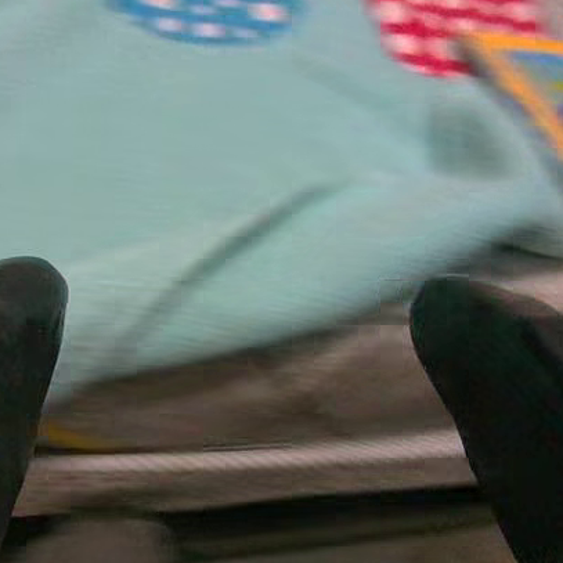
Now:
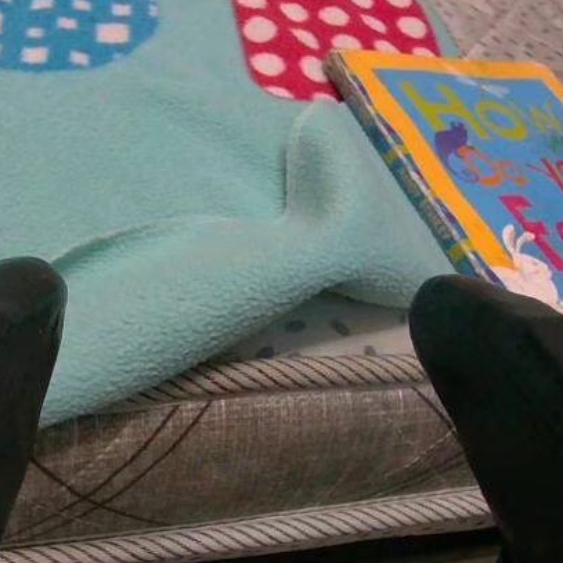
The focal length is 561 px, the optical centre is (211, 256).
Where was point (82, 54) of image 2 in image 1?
[245, 30]
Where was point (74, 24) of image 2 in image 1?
[233, 3]
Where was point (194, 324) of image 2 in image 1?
[397, 258]
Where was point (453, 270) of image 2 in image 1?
out of view
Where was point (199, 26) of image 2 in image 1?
[337, 7]
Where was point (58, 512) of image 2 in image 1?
[270, 415]
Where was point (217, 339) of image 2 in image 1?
[416, 271]
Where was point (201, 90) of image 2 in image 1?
[350, 65]
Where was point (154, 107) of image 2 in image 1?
[314, 78]
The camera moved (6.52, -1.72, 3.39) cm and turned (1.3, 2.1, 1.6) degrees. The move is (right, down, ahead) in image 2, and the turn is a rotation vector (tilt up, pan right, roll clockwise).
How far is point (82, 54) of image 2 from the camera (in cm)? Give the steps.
In image 1: (245, 30)
Lens distortion: small
Corrected for the turn = (245, 30) rotated by (-1.3, -2.1, -1.6) degrees = (218, 44)
Shift in x = 218 - 82 = 136 px
Pixels from centre = 218 - 211 = 7 px
Depth = (focal length * move right - pixels from centre * move ahead) / shift = (561 * 6.52 - 7 * 3.39) / 136 = (3657.72 - 23.73) / 136 = 3633.99 / 136 = 26.7 cm
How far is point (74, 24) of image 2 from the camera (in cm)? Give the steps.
In image 1: (233, 3)
Lens distortion: small
Corrected for the turn = (233, 3) rotated by (-1.3, -2.1, -1.6) degrees = (205, 18)
Shift in x = 205 - 74 = 131 px
Pixels from centre = 205 - 211 = -6 px
Depth = (focal length * move right - pixels from centre * move ahead) / shift = (561 * 6.52 - (-6) * 3.39) / 131 = (3657.72 - (-20.34)) / 131 = 3678.06 / 131 = 28.1 cm
